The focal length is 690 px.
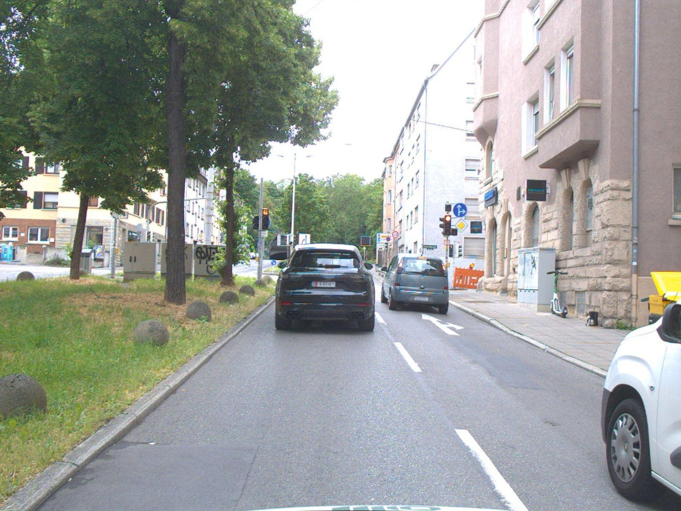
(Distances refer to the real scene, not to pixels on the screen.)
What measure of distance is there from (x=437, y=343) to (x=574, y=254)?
26.3ft

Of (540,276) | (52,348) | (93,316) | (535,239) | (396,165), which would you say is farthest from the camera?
(396,165)

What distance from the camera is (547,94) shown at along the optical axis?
20.3 metres

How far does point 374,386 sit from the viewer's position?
8.00m

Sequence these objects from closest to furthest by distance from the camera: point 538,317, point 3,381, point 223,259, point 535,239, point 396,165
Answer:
point 3,381 → point 538,317 → point 535,239 → point 223,259 → point 396,165

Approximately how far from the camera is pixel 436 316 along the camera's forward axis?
18.0 m

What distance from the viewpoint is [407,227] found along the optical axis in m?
62.2

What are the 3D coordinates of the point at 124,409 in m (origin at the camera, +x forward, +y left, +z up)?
(6.22, 1.94, -1.32)

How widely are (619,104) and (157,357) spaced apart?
1282 centimetres

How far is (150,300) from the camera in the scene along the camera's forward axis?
587 inches

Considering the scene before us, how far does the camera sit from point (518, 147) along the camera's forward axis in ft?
82.4

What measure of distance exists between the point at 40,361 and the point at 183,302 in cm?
742

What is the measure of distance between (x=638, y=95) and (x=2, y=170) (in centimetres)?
1464

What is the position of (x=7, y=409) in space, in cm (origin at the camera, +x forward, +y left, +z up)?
(544, 261, -115)

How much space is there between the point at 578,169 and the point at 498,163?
30.5 ft

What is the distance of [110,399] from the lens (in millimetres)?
6512

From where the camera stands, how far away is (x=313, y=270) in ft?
42.5

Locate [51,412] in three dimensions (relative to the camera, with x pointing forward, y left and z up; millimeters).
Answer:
(5586, 2331, -1207)

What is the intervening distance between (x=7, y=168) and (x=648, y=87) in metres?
14.9

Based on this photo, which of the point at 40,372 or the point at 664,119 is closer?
the point at 40,372

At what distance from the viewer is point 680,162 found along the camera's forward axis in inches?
647

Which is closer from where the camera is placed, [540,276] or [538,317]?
[538,317]

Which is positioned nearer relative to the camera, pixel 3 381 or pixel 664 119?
pixel 3 381
